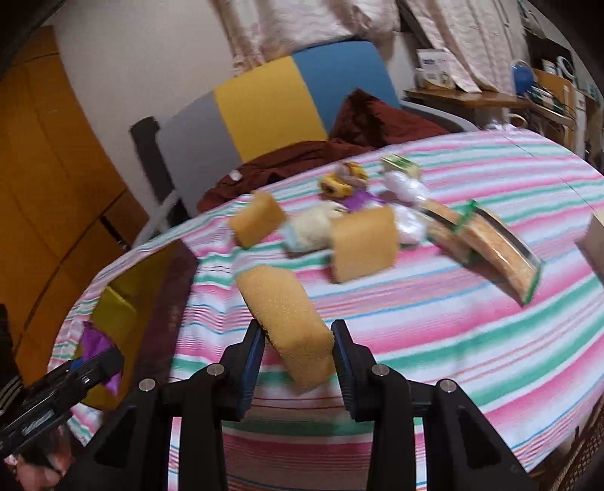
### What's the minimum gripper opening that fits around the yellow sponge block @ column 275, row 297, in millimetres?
The yellow sponge block @ column 275, row 297 measures 25 mm across.

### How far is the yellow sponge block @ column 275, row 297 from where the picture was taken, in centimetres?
From the viewpoint of this photo, the yellow sponge block @ column 275, row 297 is 10.7 cm away.

